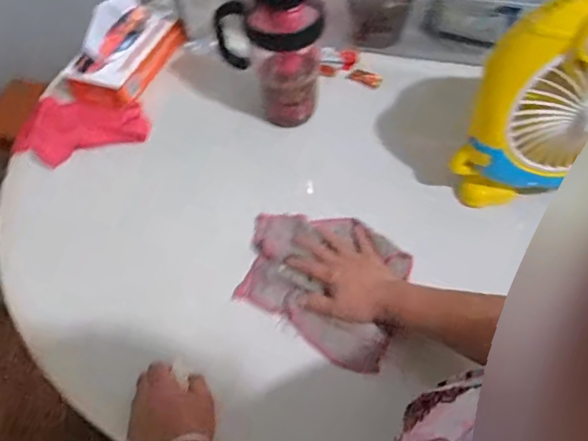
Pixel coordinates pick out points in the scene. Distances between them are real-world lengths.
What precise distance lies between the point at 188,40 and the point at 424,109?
16.71 inches

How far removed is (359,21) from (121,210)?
0.498m

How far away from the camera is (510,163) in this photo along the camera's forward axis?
66.2cm

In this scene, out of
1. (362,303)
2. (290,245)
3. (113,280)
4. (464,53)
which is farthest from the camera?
(464,53)

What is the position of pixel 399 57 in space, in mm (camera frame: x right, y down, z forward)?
(176, -271, 891)

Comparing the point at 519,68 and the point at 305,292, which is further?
the point at 305,292

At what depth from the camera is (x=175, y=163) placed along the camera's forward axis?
82.4 cm

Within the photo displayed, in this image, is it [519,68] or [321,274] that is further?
[321,274]

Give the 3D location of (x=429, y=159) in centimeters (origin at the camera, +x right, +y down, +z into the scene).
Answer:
(19.2, -8.6, 75.6)

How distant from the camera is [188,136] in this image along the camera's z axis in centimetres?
83.1

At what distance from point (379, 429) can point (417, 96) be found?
1.637ft

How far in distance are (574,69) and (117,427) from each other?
620 mm

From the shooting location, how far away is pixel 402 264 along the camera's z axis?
2.213 feet

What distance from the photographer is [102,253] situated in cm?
76.9

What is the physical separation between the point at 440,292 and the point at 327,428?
19.5 centimetres

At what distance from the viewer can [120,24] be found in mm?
885

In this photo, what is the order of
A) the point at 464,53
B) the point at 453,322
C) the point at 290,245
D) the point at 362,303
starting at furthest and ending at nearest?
1. the point at 464,53
2. the point at 290,245
3. the point at 362,303
4. the point at 453,322

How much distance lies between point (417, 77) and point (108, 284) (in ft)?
1.883

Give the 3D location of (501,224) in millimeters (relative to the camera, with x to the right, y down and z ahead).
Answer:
(302, 6, 781)

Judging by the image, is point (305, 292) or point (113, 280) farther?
point (113, 280)

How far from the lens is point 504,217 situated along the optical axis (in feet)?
2.566

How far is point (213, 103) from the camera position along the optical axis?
2.821 ft

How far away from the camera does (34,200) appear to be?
2.587ft
